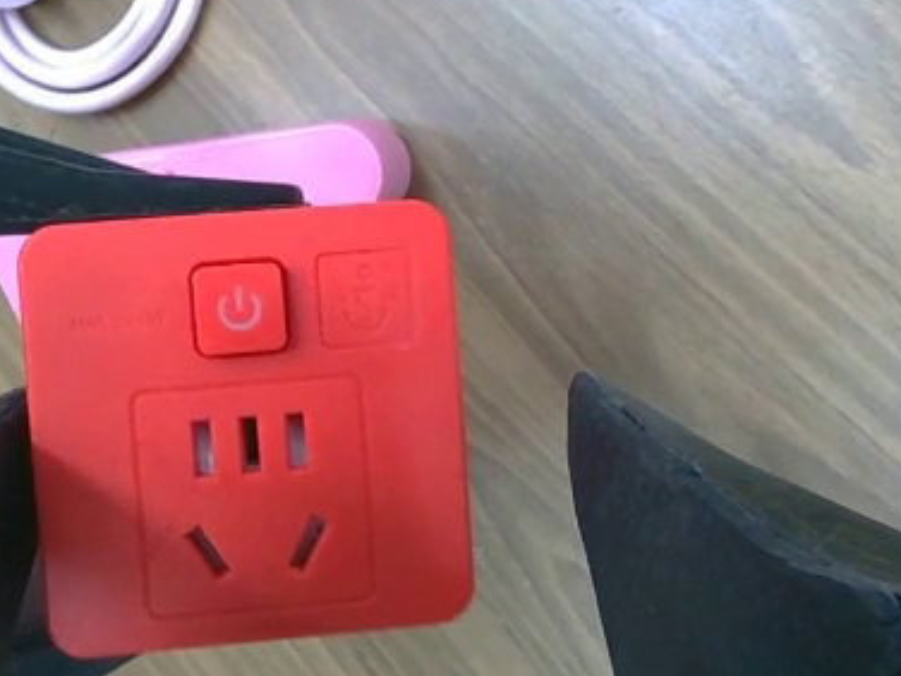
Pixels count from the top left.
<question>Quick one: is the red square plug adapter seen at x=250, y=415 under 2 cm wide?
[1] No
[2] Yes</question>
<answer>1</answer>
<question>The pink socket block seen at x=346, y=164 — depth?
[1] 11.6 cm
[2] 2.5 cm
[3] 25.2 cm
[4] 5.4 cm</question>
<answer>3</answer>
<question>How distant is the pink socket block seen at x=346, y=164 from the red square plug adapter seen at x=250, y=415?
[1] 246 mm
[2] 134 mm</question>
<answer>2</answer>
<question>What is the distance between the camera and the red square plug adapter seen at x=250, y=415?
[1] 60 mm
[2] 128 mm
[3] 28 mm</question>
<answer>2</answer>
